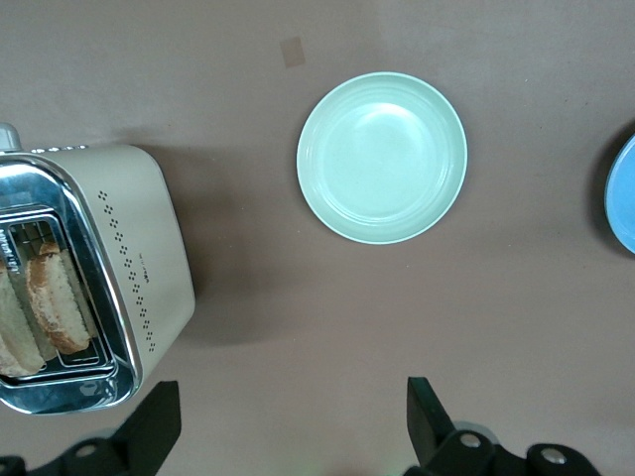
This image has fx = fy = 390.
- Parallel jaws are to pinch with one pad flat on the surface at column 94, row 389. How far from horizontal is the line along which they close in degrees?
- about 87 degrees
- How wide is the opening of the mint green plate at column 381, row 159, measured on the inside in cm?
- about 18.3 cm
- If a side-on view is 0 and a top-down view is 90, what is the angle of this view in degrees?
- about 73 degrees
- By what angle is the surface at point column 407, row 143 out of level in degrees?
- about 1 degree
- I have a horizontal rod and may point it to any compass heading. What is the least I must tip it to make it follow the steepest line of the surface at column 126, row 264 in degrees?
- about 87 degrees
